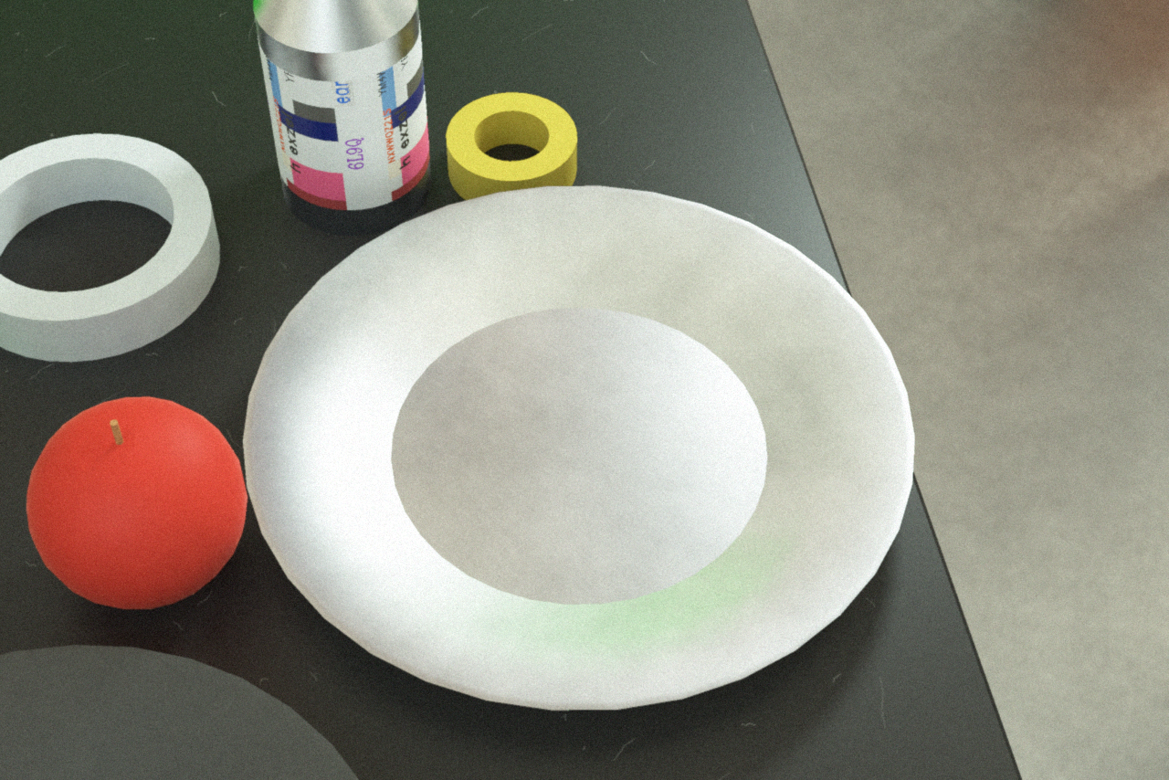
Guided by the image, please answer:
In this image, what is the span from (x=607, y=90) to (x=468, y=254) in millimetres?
132

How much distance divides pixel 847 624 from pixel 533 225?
0.212 m

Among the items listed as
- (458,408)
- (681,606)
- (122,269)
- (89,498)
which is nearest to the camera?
(89,498)

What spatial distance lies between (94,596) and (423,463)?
0.130m

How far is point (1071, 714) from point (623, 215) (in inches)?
42.91

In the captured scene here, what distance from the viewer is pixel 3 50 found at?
81.1cm

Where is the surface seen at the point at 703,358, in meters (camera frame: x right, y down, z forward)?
(0.047, -0.012, 0.691)

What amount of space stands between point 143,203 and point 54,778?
10.63 inches

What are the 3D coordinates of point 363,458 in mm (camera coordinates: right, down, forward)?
(-82, 25, 653)

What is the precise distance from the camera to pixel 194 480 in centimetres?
58.1

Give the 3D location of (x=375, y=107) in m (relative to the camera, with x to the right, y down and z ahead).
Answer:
(-0.081, -0.110, 0.688)

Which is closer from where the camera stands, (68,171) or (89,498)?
(89,498)

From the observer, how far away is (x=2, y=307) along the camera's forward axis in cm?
67.6

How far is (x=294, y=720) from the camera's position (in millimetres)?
566

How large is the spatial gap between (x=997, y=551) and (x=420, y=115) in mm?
1184

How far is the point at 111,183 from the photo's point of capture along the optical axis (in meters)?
0.741

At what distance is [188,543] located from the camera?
58.0 centimetres

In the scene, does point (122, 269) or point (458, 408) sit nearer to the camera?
point (458, 408)

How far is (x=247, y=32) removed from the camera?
2.695 ft

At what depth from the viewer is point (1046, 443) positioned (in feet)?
6.079

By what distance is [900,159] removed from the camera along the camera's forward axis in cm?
213.1

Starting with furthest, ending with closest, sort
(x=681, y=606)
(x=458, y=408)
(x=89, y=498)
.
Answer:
1. (x=458, y=408)
2. (x=681, y=606)
3. (x=89, y=498)
